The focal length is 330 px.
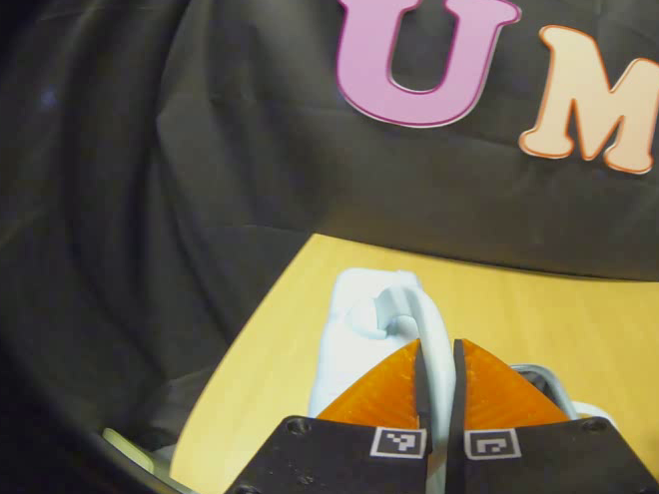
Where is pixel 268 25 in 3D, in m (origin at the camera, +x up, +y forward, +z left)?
(0.485, 0.505, 0.179)

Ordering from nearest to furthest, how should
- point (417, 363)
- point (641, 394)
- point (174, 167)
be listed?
1. point (417, 363)
2. point (641, 394)
3. point (174, 167)

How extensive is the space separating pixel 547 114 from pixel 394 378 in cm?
60.1

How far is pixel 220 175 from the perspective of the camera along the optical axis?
29.58 inches

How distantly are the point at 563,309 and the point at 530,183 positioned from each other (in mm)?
331

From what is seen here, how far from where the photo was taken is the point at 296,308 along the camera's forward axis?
0.59 meters

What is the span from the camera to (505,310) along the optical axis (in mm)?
564

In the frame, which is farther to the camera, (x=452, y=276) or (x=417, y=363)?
(x=452, y=276)

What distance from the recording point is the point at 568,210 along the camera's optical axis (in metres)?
0.54

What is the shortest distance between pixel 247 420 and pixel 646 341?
2.561 ft

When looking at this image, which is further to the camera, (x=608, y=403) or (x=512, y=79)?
(x=512, y=79)

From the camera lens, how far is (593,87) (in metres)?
0.38

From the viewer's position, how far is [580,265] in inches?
23.98

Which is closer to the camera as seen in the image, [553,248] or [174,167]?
[553,248]

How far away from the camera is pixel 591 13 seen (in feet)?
0.95

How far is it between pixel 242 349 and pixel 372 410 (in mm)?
468

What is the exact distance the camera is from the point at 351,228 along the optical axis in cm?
75.0

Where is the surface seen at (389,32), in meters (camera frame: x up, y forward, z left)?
(0.433, 0.450, -0.071)

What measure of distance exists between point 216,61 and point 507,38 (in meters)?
0.62

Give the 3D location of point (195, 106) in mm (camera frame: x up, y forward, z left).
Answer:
(345, 653, 353)

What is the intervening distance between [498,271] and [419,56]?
0.57 m

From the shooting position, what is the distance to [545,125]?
45.4cm

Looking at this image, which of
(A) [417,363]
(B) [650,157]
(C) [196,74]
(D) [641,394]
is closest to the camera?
(A) [417,363]
